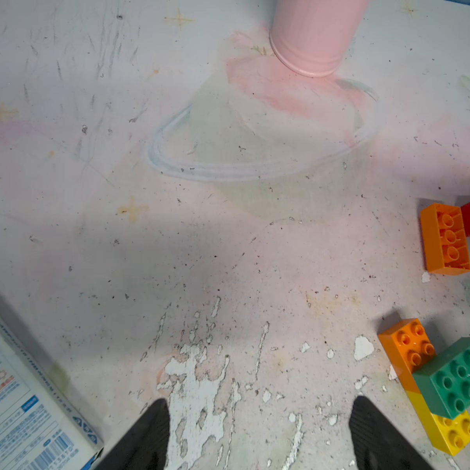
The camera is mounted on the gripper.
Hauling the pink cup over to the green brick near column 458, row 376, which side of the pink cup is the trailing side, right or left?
left

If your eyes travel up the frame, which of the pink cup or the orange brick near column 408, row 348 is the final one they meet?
the pink cup

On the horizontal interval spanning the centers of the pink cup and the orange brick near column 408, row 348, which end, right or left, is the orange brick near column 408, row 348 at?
right

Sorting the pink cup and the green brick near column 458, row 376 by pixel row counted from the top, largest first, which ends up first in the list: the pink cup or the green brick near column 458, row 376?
the green brick

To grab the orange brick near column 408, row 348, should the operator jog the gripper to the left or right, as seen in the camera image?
right

